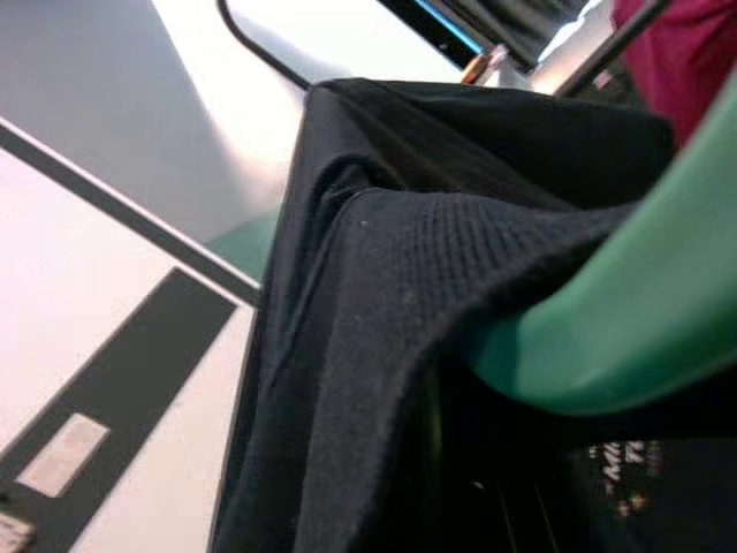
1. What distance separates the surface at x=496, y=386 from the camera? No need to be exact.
Approximately 7 centimetres.
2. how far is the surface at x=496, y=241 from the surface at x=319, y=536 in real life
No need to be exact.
Around 6 centimetres, point to point.
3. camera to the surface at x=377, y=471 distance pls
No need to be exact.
Depth: 7 centimetres.
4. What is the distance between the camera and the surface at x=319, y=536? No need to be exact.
The surface at x=319, y=536 sits about 8 centimetres away.
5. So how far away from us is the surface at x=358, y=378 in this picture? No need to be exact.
Around 8 centimetres.
